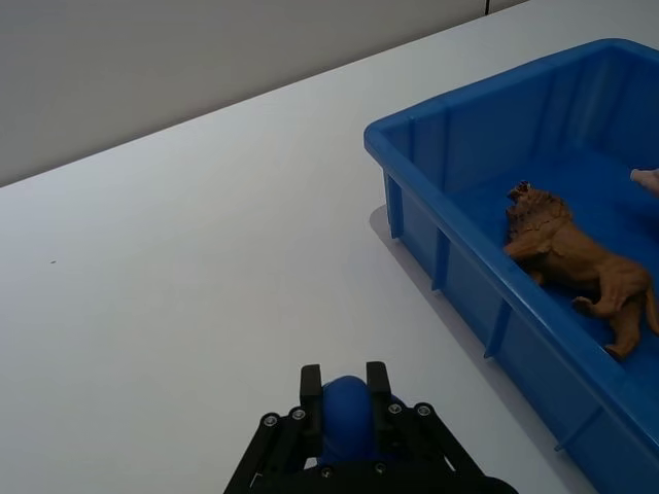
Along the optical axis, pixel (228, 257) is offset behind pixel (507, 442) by 8.2 cm.
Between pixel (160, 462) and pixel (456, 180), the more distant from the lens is pixel (456, 180).
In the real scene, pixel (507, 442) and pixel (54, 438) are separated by 21.1 cm, point to point.
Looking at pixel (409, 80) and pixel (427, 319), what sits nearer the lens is pixel (427, 319).
